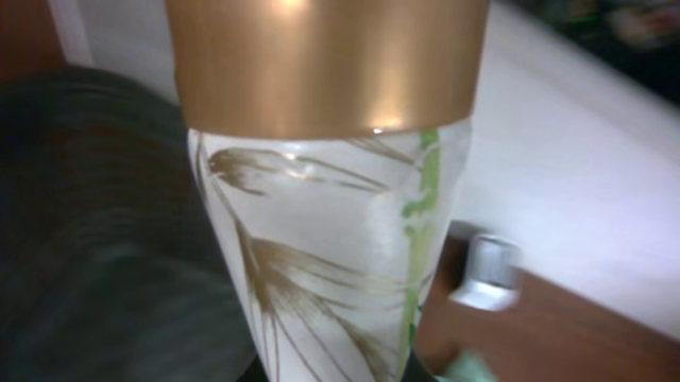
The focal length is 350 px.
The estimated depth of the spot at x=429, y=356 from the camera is 57 centimetres.
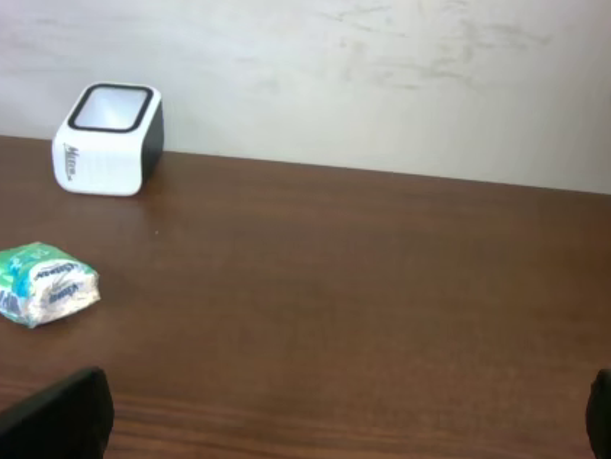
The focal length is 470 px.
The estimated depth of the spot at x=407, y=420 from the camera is 29 centimetres.
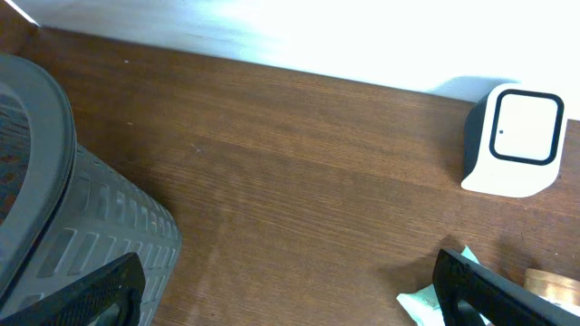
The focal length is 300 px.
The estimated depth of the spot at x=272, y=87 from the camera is 48 centimetres.
